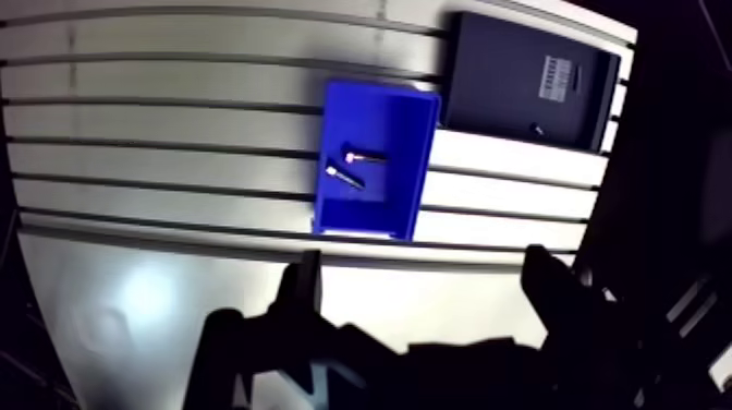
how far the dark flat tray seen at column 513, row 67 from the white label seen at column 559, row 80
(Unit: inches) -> 2.5 inches
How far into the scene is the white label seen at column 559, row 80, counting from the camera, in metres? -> 0.424 metres
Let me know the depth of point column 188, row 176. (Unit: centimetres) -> 45.0 centimetres
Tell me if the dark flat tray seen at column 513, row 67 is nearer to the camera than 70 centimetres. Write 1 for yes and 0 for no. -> 1
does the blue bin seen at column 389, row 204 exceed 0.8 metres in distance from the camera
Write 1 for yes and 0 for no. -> 0
